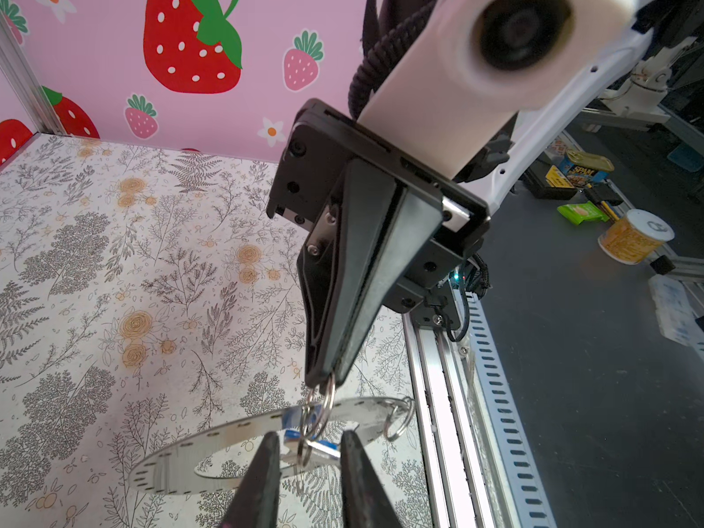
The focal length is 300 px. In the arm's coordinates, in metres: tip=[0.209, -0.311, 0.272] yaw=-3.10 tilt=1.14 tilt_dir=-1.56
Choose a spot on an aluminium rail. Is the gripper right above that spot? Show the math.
Aluminium rail: at (438, 411)
Where the gripper would land: (309, 448)
Offset right in the image: about 0.176 m
Offset up in the image: about 0.087 m
Image right, in the arm's axes = (cos(yaw), sin(yaw)) = (cos(-3.10), sin(-3.10)) = (-0.999, -0.042)
Image up, in the arm's axes = (-sin(yaw), cos(yaw)) = (0.042, -0.999)
Move = offset right * image right + offset up * image up = 0.176 * (-0.999, -0.042) + 0.087 * (0.042, -0.999) = (-0.172, -0.094) m
Target = tip + move = (0.209, -0.311) + (-0.172, -0.094) = (0.037, -0.405) m
Length of the move = sqrt((-0.172)^2 + (-0.094)^2) = 0.196 m
Lined up (within 0.02 m)? 0.196 >= 0.02, so no
